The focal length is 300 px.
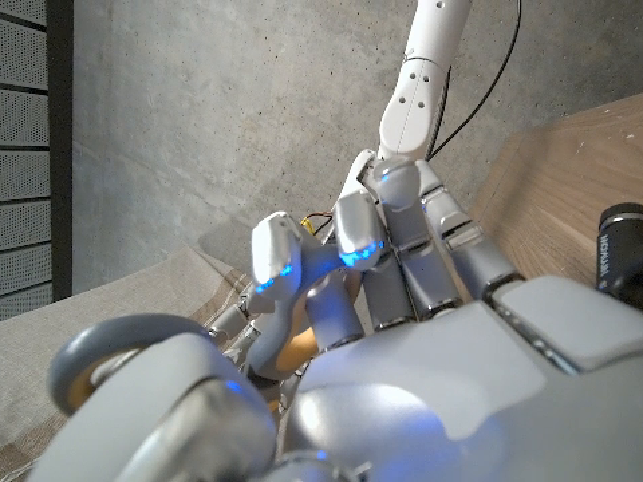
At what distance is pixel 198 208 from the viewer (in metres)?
1.206

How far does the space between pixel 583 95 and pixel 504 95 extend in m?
0.174

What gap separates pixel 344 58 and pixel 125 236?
1.151 m

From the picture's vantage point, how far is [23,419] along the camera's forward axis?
1.891 ft

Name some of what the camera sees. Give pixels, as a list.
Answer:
- scissors (119, 368)

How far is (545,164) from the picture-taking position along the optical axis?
1.187 feet

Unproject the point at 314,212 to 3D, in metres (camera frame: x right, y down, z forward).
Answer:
(-0.020, -0.089, 1.025)

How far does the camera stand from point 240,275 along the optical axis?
3.785ft

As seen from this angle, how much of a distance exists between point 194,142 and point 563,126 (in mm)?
1107

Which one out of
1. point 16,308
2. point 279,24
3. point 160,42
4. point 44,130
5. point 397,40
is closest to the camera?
point 397,40

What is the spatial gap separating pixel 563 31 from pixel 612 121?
0.621m

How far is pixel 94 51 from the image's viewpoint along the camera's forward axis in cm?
121.3

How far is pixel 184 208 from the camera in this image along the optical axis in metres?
1.232

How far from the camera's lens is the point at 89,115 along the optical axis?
129.7cm

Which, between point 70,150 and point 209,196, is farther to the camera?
point 70,150

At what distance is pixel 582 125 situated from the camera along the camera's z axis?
0.300 m

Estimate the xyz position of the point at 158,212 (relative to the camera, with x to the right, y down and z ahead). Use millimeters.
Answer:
(-646, -104, 1286)

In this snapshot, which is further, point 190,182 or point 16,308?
point 16,308
